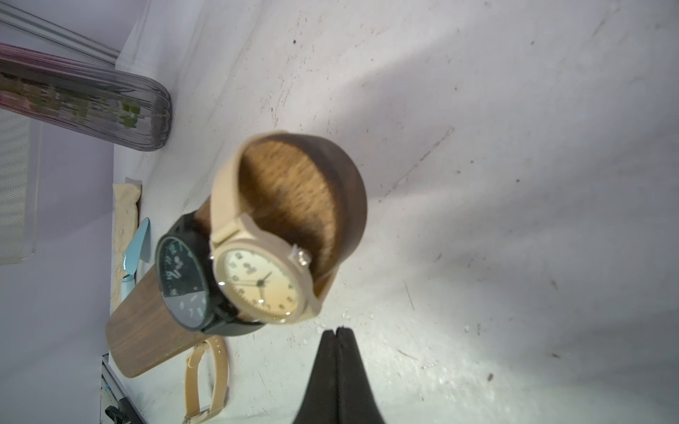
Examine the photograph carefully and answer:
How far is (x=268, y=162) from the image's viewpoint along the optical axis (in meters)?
0.076

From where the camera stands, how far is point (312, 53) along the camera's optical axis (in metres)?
0.186

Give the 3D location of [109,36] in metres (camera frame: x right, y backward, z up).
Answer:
(-0.554, -0.582, 0.388)

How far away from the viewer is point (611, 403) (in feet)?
0.287

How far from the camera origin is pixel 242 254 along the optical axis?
0.071m

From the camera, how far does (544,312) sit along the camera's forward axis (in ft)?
0.326

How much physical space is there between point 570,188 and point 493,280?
46 mm

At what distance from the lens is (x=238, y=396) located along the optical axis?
0.229 metres

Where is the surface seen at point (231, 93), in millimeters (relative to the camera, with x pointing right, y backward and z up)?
(-112, -257, 114)

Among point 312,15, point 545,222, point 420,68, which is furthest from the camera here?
point 312,15

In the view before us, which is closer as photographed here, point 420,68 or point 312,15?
point 420,68

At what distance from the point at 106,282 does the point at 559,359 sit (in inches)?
33.98

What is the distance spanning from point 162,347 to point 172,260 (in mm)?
82

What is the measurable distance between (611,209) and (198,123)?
36.5 centimetres

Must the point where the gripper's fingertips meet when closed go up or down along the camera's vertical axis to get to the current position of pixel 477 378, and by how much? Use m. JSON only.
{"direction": "down", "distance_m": 0.025}

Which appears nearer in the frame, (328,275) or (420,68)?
(328,275)

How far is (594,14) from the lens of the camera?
0.093m

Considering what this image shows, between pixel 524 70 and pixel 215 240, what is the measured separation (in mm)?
142

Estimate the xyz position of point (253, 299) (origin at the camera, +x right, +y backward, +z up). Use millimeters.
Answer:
(-27, -77, -28)

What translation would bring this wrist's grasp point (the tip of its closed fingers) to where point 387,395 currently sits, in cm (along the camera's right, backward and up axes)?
(3.0, -4.4, -5.2)

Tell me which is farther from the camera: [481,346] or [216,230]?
[481,346]

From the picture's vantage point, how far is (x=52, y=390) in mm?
538

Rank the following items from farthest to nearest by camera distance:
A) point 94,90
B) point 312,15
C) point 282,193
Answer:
point 94,90
point 312,15
point 282,193

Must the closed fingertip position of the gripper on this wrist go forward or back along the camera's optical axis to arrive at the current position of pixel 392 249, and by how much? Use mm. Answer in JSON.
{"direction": "forward", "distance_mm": 45}

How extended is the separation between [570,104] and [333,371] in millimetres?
131

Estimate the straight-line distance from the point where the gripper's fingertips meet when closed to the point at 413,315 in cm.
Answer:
5.7

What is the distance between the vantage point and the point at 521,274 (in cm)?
10.4
